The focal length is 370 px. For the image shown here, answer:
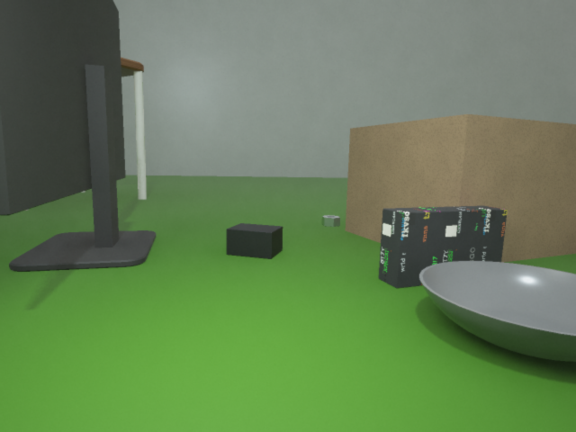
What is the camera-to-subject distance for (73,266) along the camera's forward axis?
495 millimetres

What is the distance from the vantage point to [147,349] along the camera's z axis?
0.974 feet

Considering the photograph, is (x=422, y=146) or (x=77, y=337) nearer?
(x=77, y=337)

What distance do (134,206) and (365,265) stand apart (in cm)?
82.0

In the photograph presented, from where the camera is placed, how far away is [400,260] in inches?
17.65

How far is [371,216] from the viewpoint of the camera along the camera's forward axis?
2.392ft

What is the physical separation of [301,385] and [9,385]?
0.19 meters

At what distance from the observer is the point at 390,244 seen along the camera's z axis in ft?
1.52

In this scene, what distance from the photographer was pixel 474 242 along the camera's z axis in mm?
486

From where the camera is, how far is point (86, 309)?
1.220ft

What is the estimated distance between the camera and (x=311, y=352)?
29.9 centimetres

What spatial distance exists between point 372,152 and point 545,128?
0.908 feet

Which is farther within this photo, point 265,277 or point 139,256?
point 139,256

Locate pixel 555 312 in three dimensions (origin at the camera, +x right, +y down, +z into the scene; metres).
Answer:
(0.266, 0.096, 0.370)

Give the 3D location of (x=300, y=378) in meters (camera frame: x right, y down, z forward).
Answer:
(0.009, 0.115, 0.263)

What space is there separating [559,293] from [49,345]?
0.48 metres

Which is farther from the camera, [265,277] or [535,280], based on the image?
[265,277]

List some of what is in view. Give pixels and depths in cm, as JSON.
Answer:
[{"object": "box", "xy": [255, 240], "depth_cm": 57.5}, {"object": "monitor", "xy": [65, 127], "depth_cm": 45.0}]
